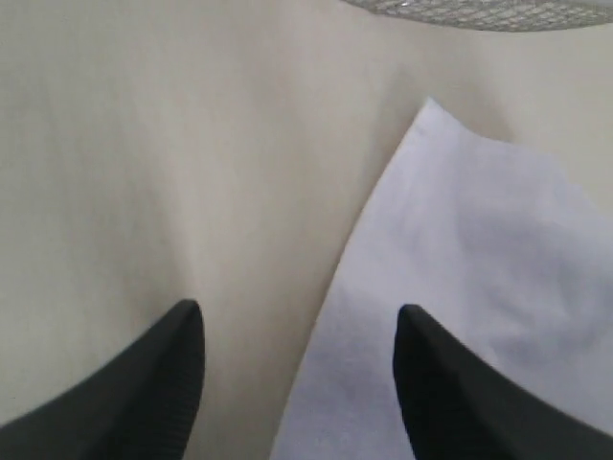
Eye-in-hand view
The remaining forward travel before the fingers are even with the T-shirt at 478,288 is 0.043 m.
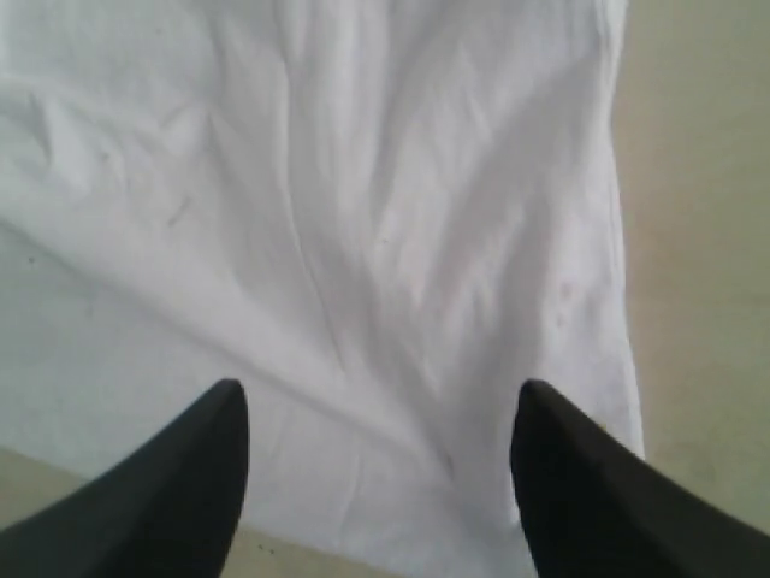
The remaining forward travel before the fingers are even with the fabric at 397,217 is 0.113 m.
